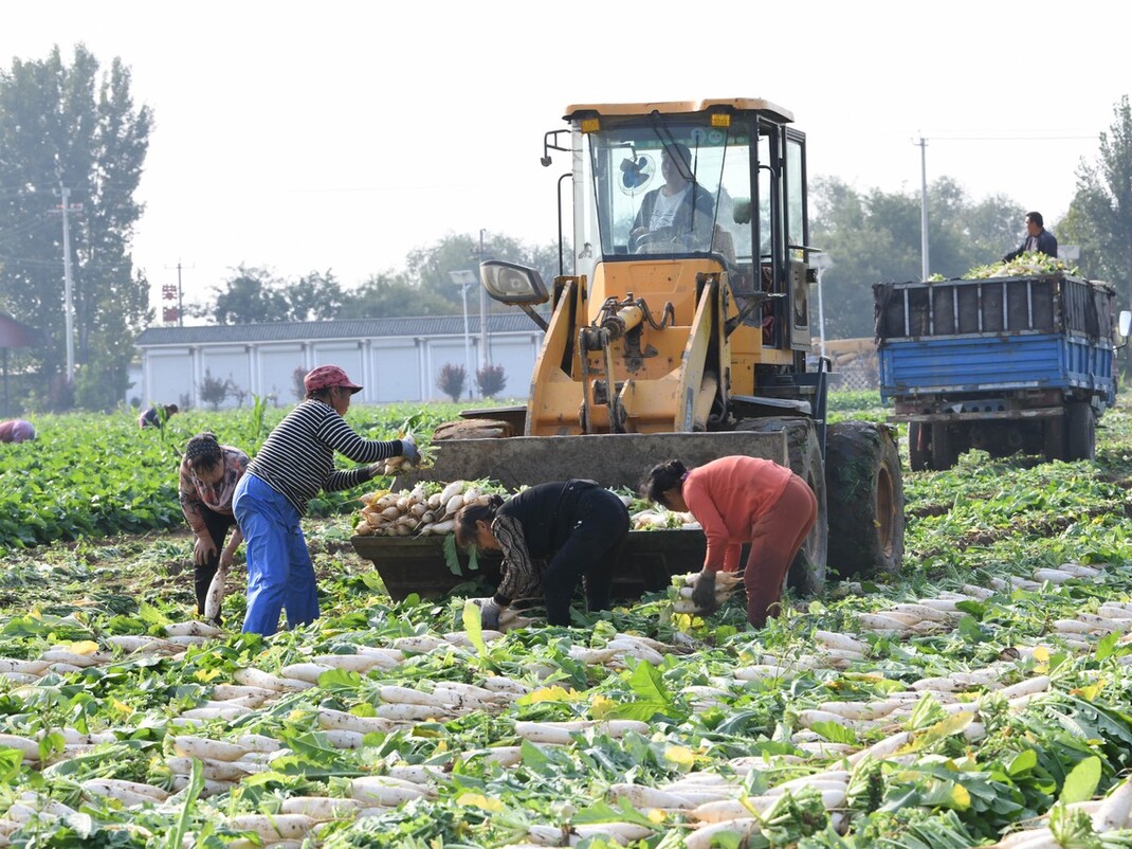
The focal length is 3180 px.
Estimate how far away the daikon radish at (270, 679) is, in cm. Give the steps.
Edges: (235, 672), (308, 688)
Physical size ≈ 32.3 cm
Size in the image = √((308 - 235)² + (688 - 672)²) = 75 px
Depth = focal length · physical size / size in the image = 3180 · 32.3 / 75 = 1369.5 cm
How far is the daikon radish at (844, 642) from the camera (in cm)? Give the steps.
Edges: (813, 638), (869, 646)
Physical size ≈ 26.5 cm
Size in the image = √((869 - 813)² + (646 - 638)²) = 57 px
Depth = focal length · physical size / size in the image = 3180 · 26.5 / 57 = 1478.4 cm
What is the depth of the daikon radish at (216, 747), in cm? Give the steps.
Edges: (173, 742), (249, 751)
Physical size ≈ 27.9 cm
Size in the image = √((249 - 173)² + (751 - 742)²) = 77 px
Depth = focal length · physical size / size in the image = 3180 · 27.9 / 77 = 1152.2 cm
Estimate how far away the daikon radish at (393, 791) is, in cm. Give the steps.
Edges: (350, 793), (427, 793)
Physical size ≈ 25.2 cm
Size in the image = 427 - 350 = 77 px
Depth = focal length · physical size / size in the image = 3180 · 25.2 / 77 = 1040.7 cm
